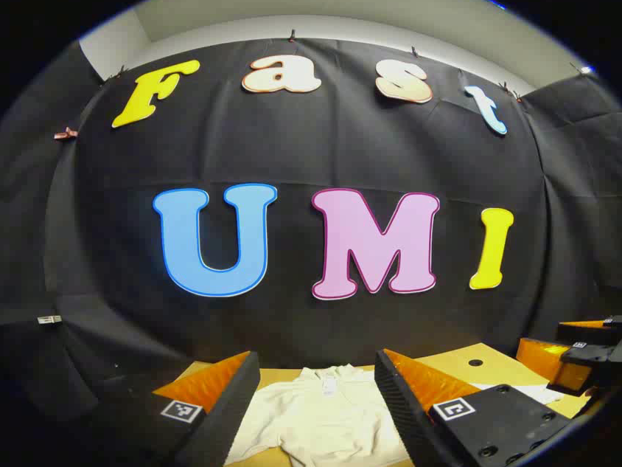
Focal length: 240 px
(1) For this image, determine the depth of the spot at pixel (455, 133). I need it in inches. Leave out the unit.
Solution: 21.5
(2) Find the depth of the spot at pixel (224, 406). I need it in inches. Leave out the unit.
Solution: 2.7
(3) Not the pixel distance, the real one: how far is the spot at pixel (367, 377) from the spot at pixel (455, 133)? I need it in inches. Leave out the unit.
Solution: 34.1
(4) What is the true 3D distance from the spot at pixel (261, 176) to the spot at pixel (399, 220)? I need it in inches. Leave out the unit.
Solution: 14.4
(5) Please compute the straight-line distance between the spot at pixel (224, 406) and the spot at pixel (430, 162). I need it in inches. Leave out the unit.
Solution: 26.7
